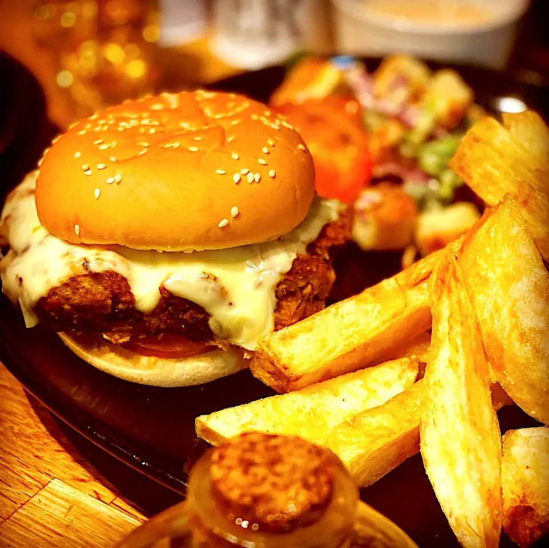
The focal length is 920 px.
Q: Find the distance between the tomato slice at [333, 146] and the bottom bun at [155, 364]. Use m. Leave out the unit.
A: 0.166
Q: Find the distance between the side salad at [385, 144] and the crispy potato wedge at [311, 406]. Use m. Leave out the unit.
A: 0.207
Q: Find the distance between the fried patty at [181, 313] and point [501, 97]. Use m. Leave out the unit.
A: 0.257
Q: Find the distance between point [81, 390] and the golden brown crust at [175, 175]. Use m. Leave out the unit.
A: 0.083
